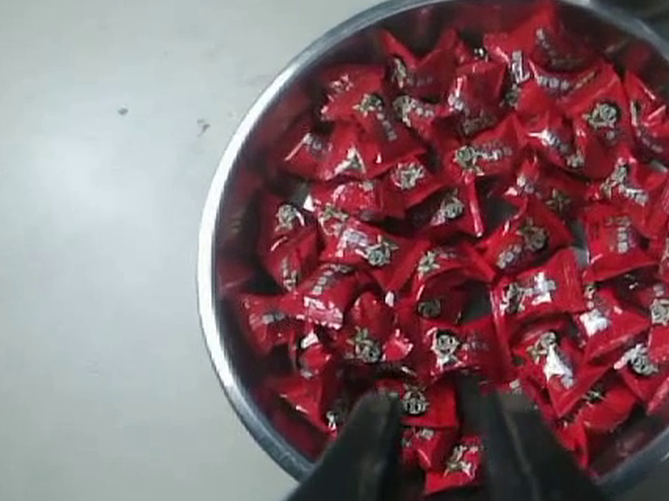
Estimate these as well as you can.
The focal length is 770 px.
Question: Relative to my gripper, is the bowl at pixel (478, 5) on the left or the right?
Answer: right

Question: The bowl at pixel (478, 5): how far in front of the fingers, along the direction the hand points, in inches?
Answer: approximately 10.4 in

